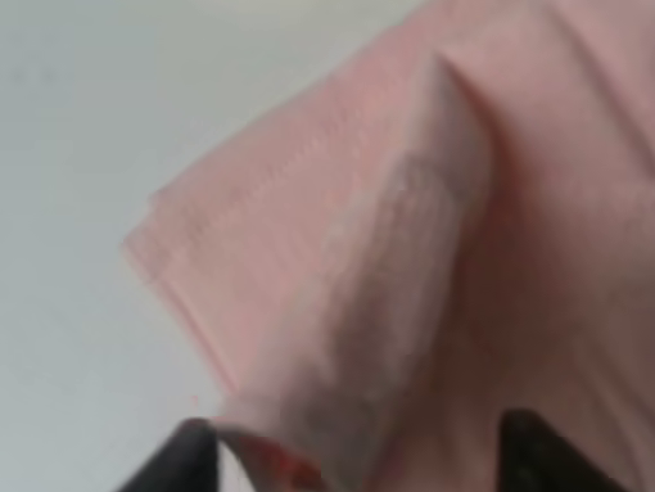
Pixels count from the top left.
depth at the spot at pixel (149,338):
7.9 inches
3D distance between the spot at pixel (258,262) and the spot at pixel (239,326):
0.7 inches
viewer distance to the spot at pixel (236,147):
8.2 inches
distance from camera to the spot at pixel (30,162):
8.4 inches
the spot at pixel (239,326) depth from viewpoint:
7.8 inches
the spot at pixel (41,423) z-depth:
7.9 inches
